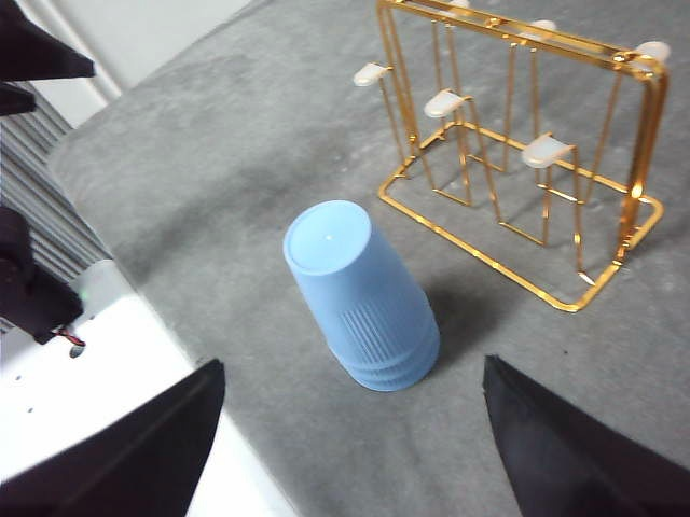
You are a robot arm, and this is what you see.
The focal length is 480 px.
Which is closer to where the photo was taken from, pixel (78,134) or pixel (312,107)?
Pixel (312,107)

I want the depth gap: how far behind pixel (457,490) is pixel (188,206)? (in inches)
10.4 inches

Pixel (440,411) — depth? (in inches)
14.1 inches

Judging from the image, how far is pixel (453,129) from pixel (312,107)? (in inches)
7.8 inches

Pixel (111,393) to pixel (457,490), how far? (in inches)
12.9 inches

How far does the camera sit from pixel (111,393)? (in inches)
18.1 inches

